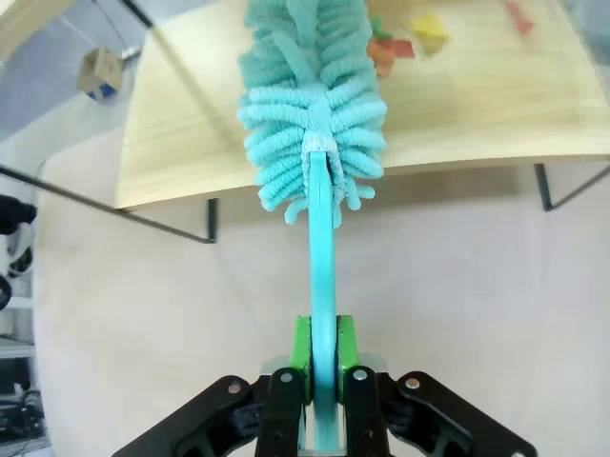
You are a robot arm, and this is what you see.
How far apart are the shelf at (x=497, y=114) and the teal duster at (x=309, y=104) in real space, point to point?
5.6 inches
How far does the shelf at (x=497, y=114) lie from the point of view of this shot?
7.6 inches
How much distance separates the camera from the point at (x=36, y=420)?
50.2 inches
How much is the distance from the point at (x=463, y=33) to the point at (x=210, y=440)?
11.3 inches
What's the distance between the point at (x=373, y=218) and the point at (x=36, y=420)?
81.4 inches
